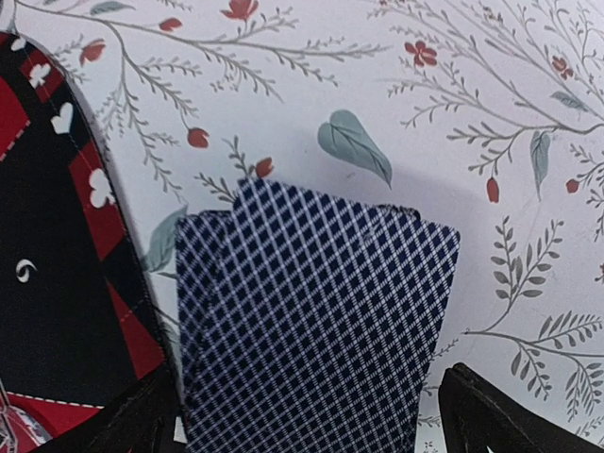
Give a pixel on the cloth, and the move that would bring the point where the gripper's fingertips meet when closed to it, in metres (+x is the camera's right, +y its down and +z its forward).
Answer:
(330, 302), offset (0.005, -0.033, -0.015)

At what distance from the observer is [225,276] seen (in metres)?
0.08

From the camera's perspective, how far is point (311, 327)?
0.08 meters

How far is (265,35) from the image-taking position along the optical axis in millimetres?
115

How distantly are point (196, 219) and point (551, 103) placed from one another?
0.16 m

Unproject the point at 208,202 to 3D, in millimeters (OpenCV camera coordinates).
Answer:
(-33, -8, 108)

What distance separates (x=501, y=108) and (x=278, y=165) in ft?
0.32

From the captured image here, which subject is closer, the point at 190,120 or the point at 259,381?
the point at 259,381

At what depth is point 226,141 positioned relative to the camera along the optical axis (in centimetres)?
11.0

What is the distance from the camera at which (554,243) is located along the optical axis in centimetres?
10.9

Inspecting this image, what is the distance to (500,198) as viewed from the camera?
11.0cm

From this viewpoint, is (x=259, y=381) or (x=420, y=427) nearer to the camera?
(x=259, y=381)

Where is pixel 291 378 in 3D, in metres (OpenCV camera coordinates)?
(-0.003, 0.040, 0.076)

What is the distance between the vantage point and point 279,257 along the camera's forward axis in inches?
3.12

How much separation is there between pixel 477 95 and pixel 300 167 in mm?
82

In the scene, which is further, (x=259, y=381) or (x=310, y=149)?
(x=310, y=149)

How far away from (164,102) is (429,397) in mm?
151

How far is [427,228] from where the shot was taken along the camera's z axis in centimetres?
8.1
